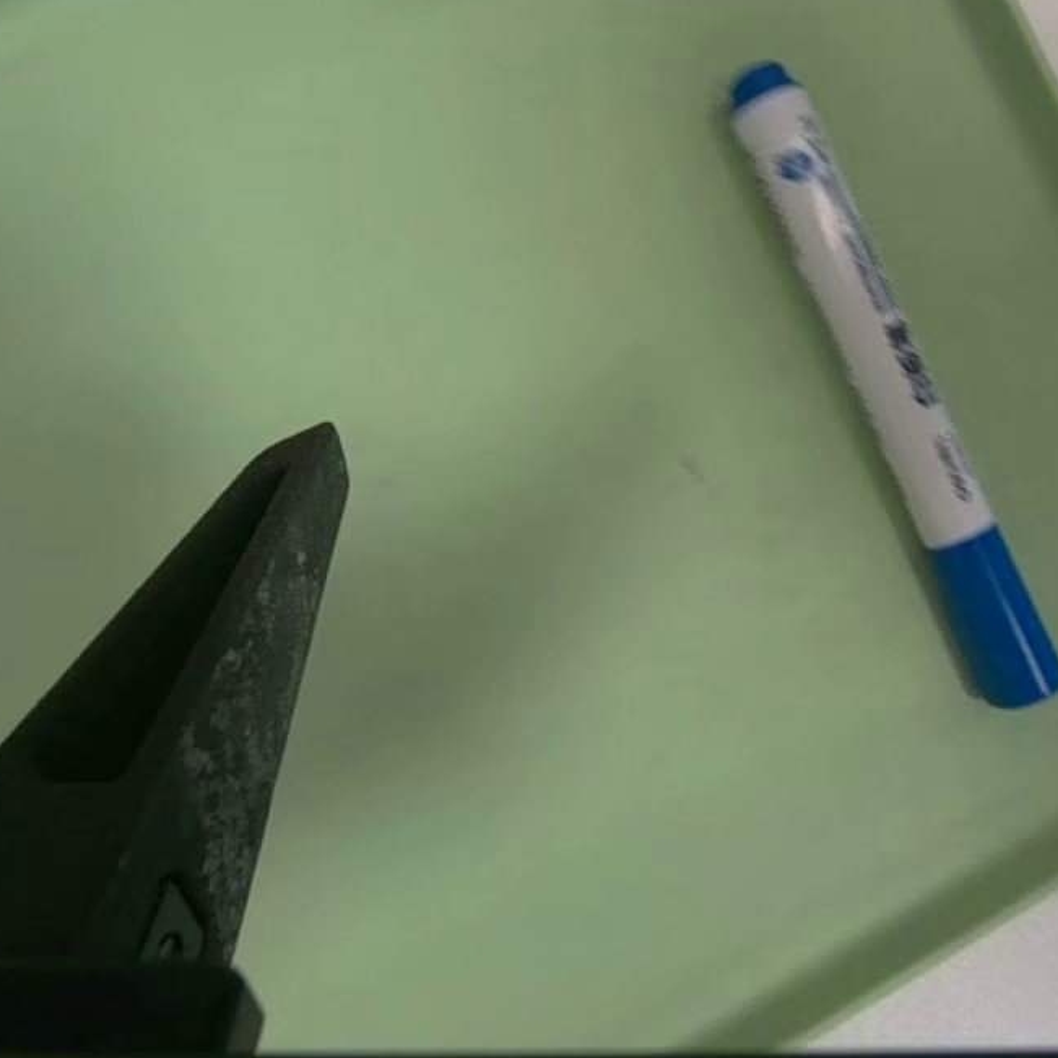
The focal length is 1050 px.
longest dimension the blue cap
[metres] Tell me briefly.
Taking its longest dimension, the blue cap measures about 0.038 metres.
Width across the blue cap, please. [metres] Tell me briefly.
In reality, the blue cap is 0.017 metres wide.
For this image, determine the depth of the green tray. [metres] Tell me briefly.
The distance from the camera to the green tray is 0.210 metres.
